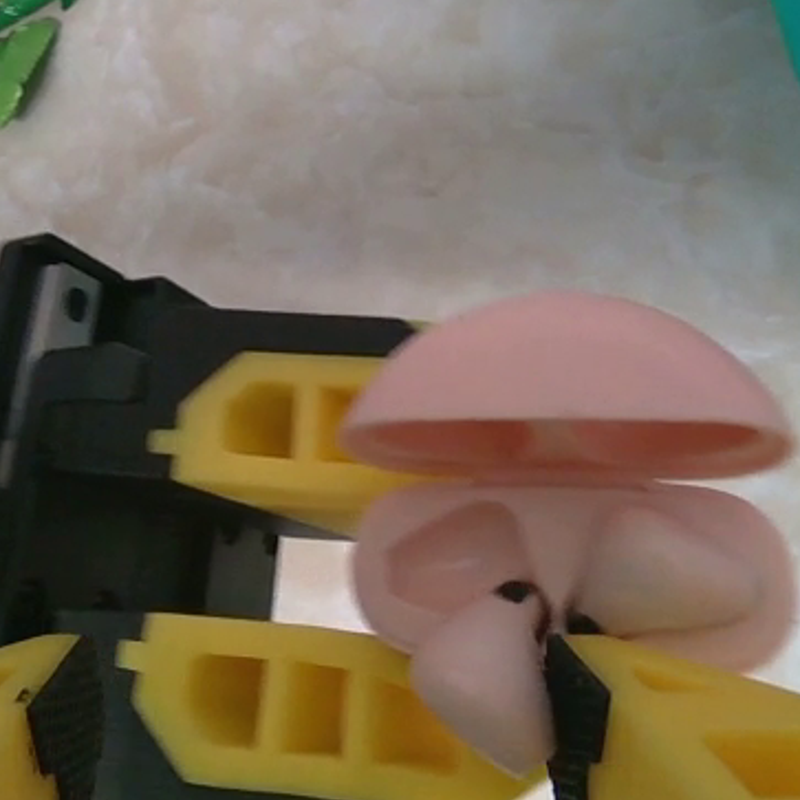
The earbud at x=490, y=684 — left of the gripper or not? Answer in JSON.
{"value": false}
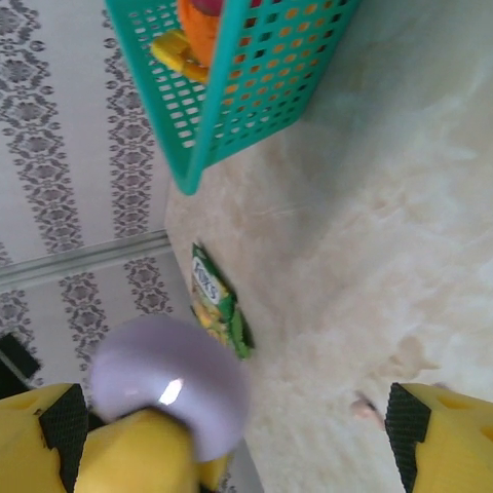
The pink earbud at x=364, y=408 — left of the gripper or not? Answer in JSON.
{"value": false}
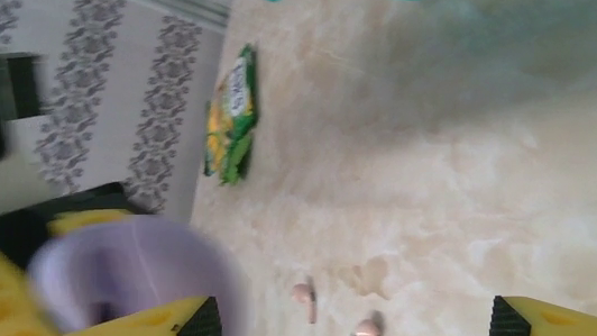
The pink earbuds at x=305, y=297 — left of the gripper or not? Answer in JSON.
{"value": true}
